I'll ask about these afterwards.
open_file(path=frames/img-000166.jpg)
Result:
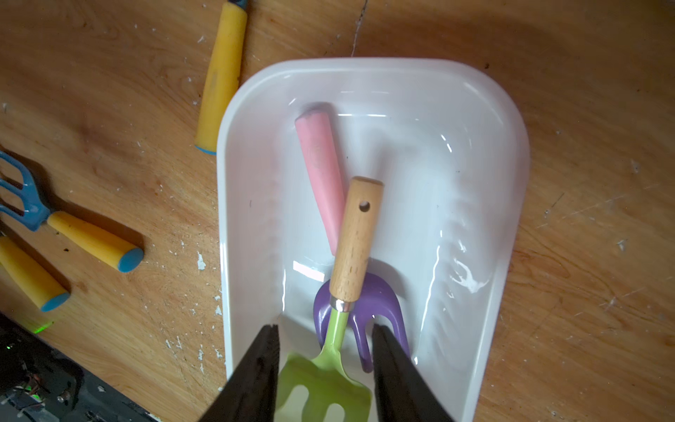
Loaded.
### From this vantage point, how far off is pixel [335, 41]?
17.7 cm

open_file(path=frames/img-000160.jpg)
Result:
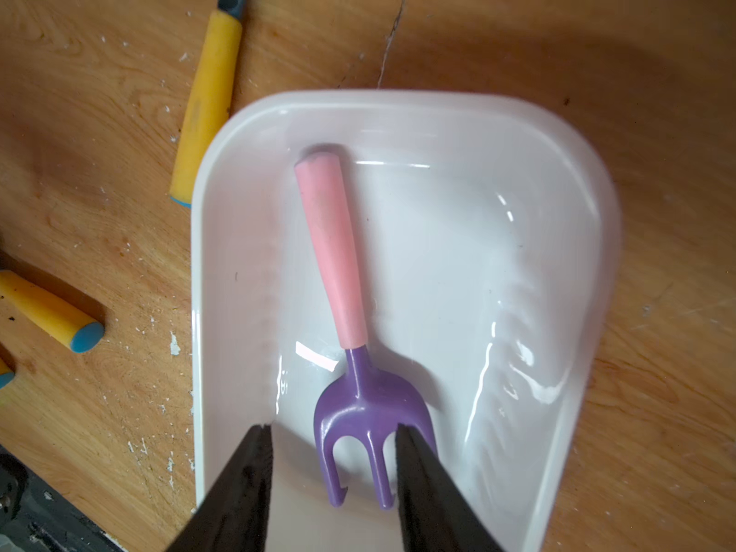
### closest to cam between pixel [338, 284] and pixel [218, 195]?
pixel [218, 195]

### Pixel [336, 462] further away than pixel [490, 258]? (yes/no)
yes

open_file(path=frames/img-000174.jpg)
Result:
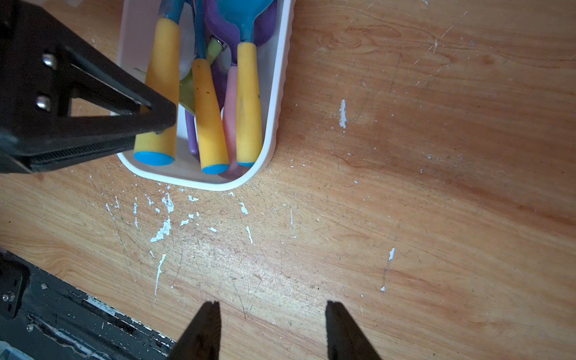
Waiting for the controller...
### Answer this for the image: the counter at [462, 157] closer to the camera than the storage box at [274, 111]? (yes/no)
no

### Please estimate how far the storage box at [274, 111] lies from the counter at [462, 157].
18.3 cm

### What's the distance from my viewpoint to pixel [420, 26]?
24.3 cm

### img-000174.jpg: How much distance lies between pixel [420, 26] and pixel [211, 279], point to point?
33.5 cm

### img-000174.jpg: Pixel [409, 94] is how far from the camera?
24.3 cm

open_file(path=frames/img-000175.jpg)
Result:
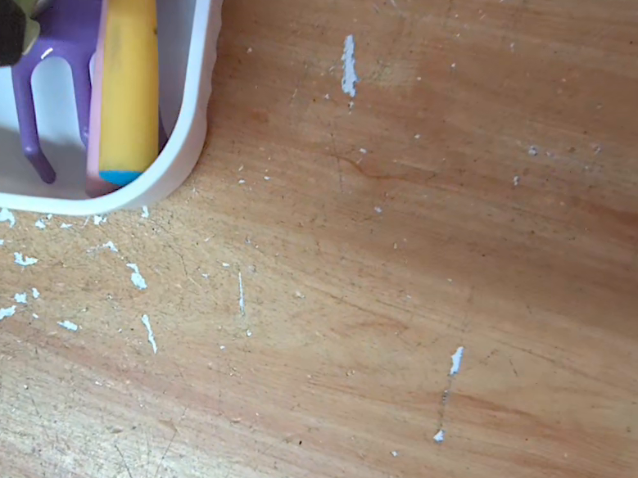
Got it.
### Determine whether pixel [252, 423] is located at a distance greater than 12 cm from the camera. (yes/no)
yes

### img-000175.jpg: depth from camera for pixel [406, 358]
27.0 cm

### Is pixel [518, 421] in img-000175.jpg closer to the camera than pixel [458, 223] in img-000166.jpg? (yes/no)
no

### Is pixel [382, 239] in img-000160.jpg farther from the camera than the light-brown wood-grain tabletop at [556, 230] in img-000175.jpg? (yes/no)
no

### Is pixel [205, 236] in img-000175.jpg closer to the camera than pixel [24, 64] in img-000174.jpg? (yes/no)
no

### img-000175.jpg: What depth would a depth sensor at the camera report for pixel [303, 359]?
27.0 cm

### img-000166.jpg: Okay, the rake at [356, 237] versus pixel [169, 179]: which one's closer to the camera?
the rake at [356, 237]

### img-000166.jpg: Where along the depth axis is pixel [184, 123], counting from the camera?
21.7 cm

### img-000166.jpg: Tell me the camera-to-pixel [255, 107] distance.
15.4 cm

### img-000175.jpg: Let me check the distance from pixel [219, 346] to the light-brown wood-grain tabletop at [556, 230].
16.5 cm

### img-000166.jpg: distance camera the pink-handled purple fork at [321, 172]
17.1 cm

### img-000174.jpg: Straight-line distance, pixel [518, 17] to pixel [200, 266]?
39.5 cm

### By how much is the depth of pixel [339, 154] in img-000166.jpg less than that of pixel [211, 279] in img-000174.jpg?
8.8 cm

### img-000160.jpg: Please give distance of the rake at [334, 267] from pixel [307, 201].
3.7 cm

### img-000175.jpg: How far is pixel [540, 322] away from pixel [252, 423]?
14.1 cm

